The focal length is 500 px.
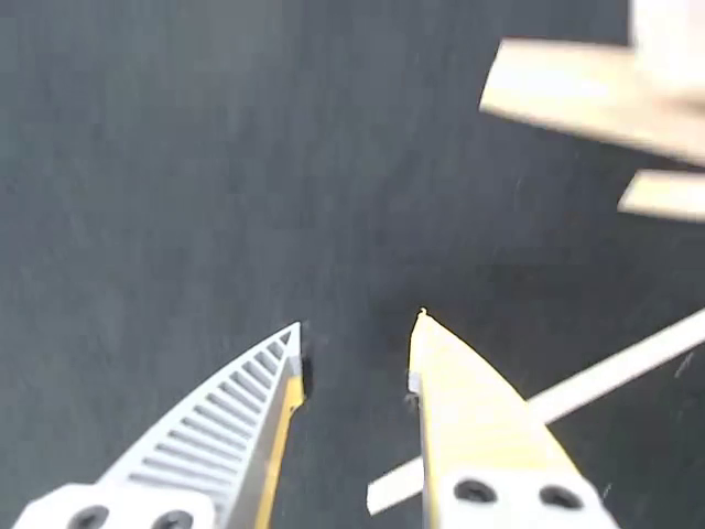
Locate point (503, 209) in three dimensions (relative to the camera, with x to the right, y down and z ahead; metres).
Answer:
(0.059, -0.017, 0.181)

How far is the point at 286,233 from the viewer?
0.179m

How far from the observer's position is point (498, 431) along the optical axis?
0.088 m

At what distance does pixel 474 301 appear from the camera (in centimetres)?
18.1

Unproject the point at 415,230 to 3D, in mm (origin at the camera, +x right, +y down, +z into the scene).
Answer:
(27, -10, 180)

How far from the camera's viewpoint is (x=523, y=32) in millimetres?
185

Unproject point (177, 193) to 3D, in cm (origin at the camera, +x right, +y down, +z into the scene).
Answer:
(-5.8, -2.3, 18.0)

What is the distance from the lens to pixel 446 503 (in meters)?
0.071

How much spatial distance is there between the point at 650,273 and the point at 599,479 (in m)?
0.077

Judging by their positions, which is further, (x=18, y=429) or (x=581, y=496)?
(x=18, y=429)

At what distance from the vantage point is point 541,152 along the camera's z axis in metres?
0.182

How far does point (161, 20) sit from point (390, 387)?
155mm

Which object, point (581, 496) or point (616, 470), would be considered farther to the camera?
point (616, 470)

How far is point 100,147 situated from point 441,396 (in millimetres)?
149

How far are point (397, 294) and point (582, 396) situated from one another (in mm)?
76

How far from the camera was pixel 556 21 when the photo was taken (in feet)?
0.607

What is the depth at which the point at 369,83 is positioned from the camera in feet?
0.596

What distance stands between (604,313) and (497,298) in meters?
0.040

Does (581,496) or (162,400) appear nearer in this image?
(581,496)

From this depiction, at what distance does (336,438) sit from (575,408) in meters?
0.087

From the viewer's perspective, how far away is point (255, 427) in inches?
3.60
